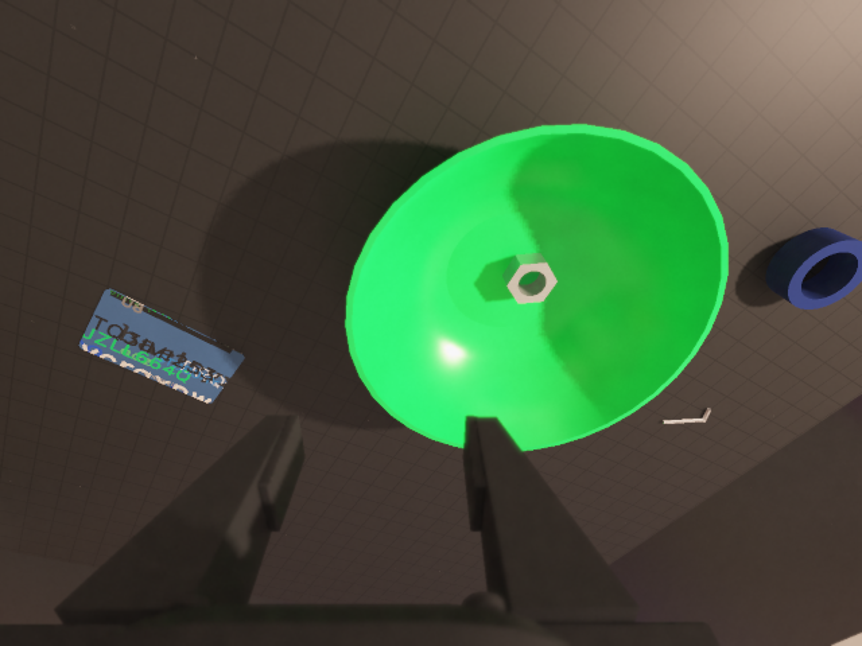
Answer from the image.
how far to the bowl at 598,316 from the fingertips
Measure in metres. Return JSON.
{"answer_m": 0.202}
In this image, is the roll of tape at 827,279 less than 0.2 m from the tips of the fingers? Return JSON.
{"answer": false}
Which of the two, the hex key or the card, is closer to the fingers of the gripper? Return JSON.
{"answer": "card"}
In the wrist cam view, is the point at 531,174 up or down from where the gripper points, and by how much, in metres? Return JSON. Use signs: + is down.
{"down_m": -0.042}
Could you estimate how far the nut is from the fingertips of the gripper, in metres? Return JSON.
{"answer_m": 0.177}
